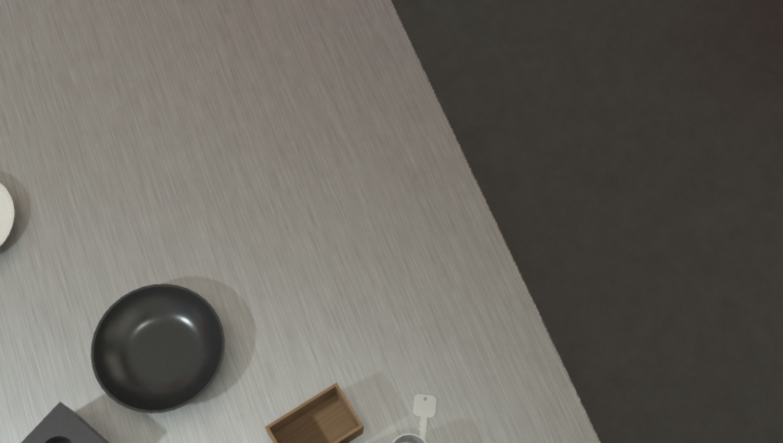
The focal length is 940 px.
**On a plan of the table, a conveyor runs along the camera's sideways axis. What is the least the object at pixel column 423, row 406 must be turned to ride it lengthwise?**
83 degrees

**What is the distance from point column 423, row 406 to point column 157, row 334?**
31 cm

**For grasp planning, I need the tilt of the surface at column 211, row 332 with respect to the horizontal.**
47 degrees

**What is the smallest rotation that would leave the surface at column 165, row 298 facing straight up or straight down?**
48 degrees

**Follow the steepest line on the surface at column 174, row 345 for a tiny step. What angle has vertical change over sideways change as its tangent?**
0 degrees

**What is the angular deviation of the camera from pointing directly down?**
22 degrees

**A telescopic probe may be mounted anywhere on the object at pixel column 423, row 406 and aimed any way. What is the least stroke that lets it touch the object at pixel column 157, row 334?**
21 cm

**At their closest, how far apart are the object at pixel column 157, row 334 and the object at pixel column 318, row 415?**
8 cm

